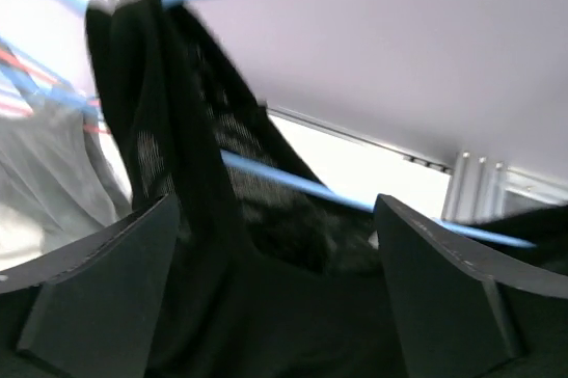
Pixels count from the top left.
The grey garment at [50, 168], left of the hand or right of it? -> For the grey garment at [50, 168], it's left.
What is the depth value of the grey garment at [50, 168] (centimeters)? -> Depth: 49.6 centimetres.
